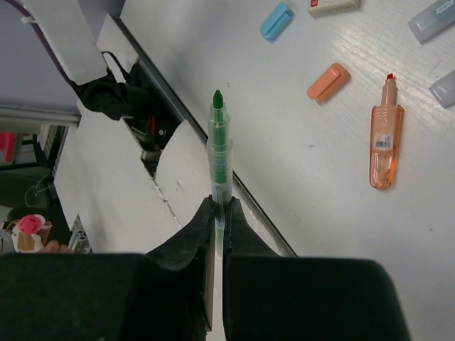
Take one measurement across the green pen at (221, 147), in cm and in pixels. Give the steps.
Actual span ~ 1.1 cm
Endpoints: (207, 147), (232, 147)
Apparent span = 232 - 207 = 25 px
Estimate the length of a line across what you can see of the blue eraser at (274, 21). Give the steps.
Actual span ~ 2.6 cm
Endpoints: (269, 16), (284, 29)
Apparent span = sqrt((284 - 269)**2 + (29 - 16)**2) = 20 px
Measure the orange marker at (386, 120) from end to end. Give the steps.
Actual span ~ 11.3 cm
Endpoints: (379, 189), (391, 74)
Apparent span = sqrt((391 - 379)**2 + (189 - 74)**2) = 116 px
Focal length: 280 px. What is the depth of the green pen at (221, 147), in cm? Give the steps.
Distance = focal length * actual span / apparent span = 280 * 1.1 / 25 = 12.3 cm
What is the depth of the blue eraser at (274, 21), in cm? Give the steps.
Distance = focal length * actual span / apparent span = 280 * 2.6 / 20 = 36.4 cm
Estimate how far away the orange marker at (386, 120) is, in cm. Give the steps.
Distance = focal length * actual span / apparent span = 280 * 11.3 / 116 = 27.3 cm
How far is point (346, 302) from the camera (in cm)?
3.1
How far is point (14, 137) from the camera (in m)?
1.220
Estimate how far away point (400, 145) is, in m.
0.271
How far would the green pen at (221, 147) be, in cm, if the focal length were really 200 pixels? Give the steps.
Distance = focal length * actual span / apparent span = 200 * 1.1 / 25 = 8.8 cm
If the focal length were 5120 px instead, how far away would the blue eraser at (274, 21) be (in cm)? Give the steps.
Distance = focal length * actual span / apparent span = 5120 * 2.6 / 20 = 665.6 cm
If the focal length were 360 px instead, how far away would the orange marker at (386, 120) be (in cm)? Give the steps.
Distance = focal length * actual span / apparent span = 360 * 11.3 / 116 = 35.1 cm
